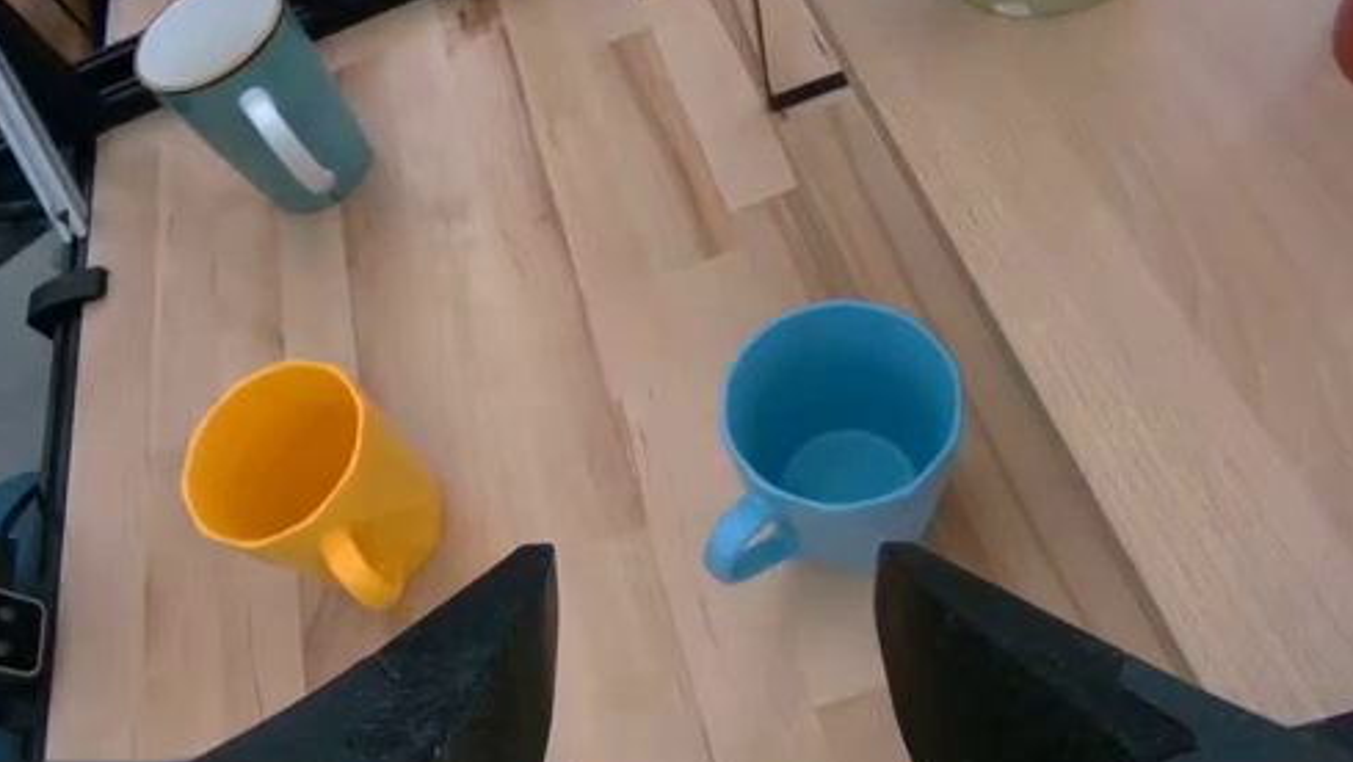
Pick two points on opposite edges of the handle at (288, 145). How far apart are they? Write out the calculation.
Real size ≈ 7.6 cm
Endpoints: (247, 93), (325, 192)
Size in pixels = √((325 - 247)² + (192 - 93)²) = 126 px
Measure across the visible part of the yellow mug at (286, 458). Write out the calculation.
Real size ≈ 11.8 cm
Endpoints: (204, 423), (439, 525)
Size in pixels = √((439 - 204)² + (525 - 423)²) = 256 px
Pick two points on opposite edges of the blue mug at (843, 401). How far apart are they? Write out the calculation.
Real size ≈ 10.9 cm
Endpoints: (824, 568), (856, 302)
Size in pixels = √((856 - 824)² + (568 - 302)²) = 268 px
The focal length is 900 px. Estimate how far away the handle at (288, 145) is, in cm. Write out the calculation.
Distance = focal length × real size / size in pixels = 900 × 7.6 / 126 = 54.3 cm
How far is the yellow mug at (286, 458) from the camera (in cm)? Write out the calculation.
Distance = focal length × real size / size in pixels = 900 × 11.8 / 256 = 41.5 cm
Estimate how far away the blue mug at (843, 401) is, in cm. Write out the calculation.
Distance = focal length × real size / size in pixels = 900 × 10.9 / 268 = 36.6 cm
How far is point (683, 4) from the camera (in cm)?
59.9
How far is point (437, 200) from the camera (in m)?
0.57
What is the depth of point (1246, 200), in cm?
27.0
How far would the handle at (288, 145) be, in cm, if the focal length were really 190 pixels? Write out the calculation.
Distance = focal length × real size / size in pixels = 190 × 7.6 / 126 = 11.5 cm
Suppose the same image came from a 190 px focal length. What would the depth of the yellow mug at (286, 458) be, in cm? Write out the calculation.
Distance = focal length × real size / size in pixels = 190 × 11.8 / 256 = 8.8 cm
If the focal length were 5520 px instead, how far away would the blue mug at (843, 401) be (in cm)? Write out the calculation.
Distance = focal length × real size / size in pixels = 5520 × 10.9 / 268 = 224.5 cm
